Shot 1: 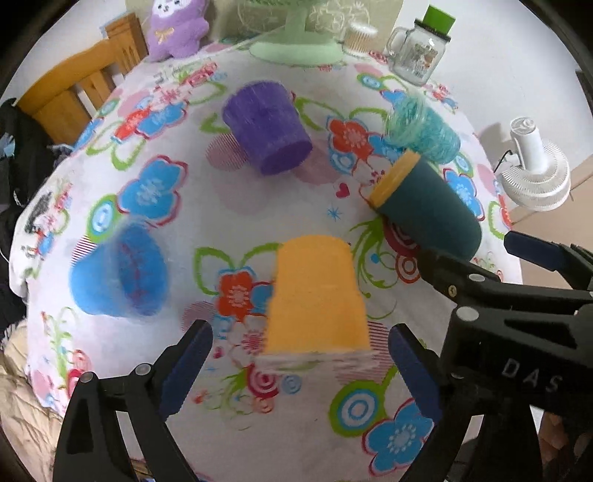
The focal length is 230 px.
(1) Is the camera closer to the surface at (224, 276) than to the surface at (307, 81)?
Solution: yep
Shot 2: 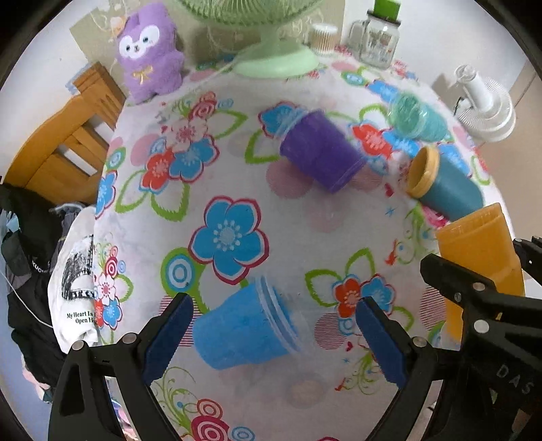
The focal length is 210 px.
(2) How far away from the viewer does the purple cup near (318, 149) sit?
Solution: 17.7 cm from the camera.
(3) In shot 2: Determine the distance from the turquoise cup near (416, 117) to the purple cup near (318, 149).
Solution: Around 16.5 cm, point to point.
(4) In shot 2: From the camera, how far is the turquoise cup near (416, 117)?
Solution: Around 19.0 cm.
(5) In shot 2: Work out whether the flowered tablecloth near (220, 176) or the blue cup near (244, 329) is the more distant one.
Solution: The flowered tablecloth is the more distant one.
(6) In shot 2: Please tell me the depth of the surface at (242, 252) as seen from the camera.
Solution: Roughly 21.1 cm from the viewpoint.
